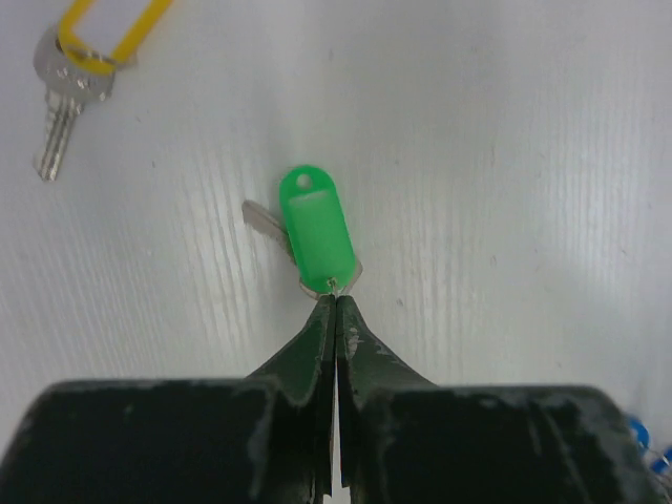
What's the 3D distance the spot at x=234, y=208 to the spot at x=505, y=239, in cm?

11.1

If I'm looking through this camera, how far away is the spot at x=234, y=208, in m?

0.158

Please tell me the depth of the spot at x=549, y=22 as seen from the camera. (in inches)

6.0

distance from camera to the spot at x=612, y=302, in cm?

18.2

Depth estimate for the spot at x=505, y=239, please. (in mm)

170

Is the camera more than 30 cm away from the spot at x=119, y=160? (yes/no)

No.

